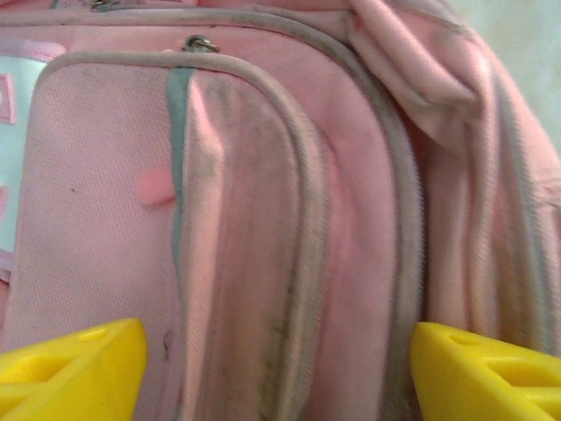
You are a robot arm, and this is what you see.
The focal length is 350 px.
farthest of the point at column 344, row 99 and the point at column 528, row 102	The point at column 528, row 102.
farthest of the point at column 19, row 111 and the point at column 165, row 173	The point at column 19, row 111.
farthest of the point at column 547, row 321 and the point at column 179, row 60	The point at column 179, row 60.
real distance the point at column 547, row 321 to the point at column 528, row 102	0.110 metres.
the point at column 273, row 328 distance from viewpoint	0.097 metres.
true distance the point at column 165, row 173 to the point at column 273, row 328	0.069 metres.
